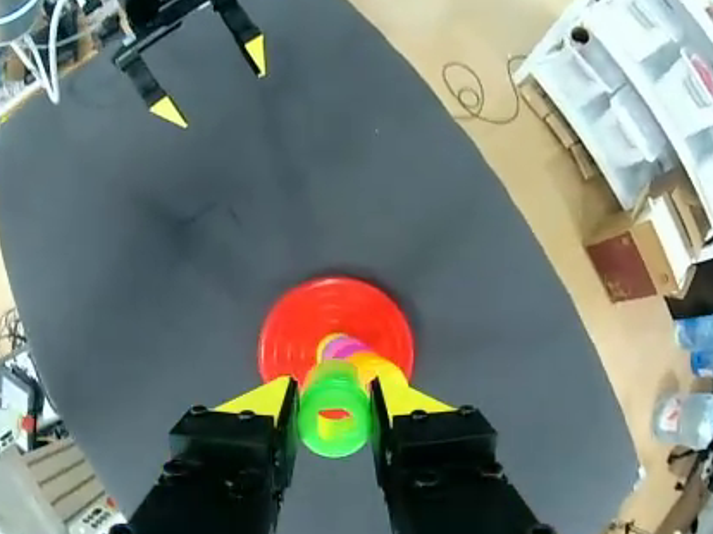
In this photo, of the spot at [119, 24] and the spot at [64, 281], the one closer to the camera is the spot at [64, 281].
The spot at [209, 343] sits 15.1 inches from the camera.
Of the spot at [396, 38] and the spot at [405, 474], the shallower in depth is the spot at [405, 474].
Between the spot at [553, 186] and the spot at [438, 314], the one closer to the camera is the spot at [438, 314].
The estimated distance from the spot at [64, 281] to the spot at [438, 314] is 19.0 inches.
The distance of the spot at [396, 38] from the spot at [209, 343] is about 60.3 inches.
